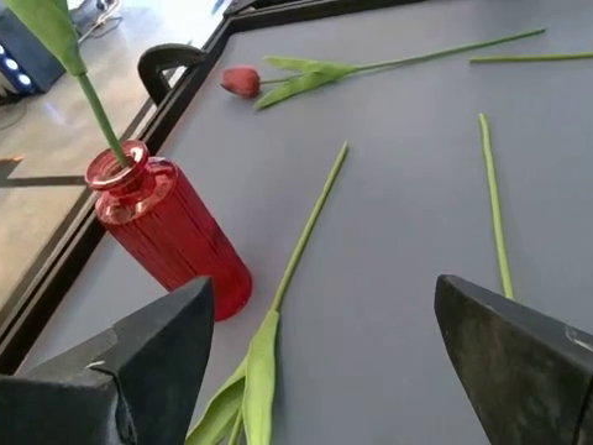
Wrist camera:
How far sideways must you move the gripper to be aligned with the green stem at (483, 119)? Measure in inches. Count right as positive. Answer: +5.9
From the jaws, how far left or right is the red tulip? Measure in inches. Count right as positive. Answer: -2.5
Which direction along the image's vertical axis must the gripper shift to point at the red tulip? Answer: up
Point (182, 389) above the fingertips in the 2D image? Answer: no
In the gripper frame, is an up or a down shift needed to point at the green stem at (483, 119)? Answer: up
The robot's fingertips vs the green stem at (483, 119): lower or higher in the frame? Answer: lower
